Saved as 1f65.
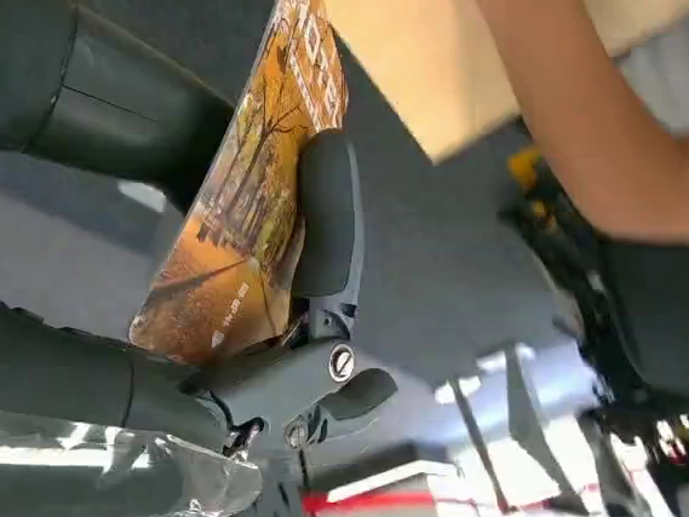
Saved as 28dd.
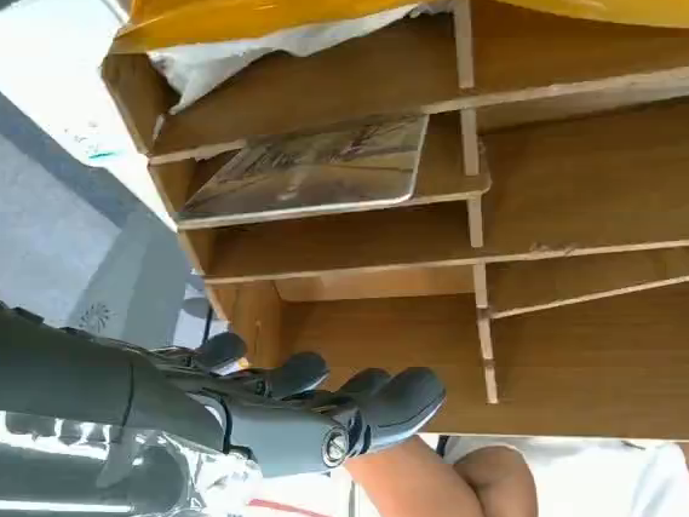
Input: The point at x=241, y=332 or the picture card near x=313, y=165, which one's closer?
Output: The picture card near x=313, y=165
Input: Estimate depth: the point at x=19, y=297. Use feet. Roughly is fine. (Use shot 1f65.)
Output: 5 feet
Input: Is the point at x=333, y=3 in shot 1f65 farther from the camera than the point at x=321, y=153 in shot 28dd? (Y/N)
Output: Y
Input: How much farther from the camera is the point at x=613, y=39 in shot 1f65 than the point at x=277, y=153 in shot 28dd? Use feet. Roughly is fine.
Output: 1 foot
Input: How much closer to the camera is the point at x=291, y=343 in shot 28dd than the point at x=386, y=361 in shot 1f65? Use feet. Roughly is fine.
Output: 8 feet
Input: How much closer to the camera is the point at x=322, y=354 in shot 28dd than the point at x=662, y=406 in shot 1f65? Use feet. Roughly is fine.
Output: 4 feet
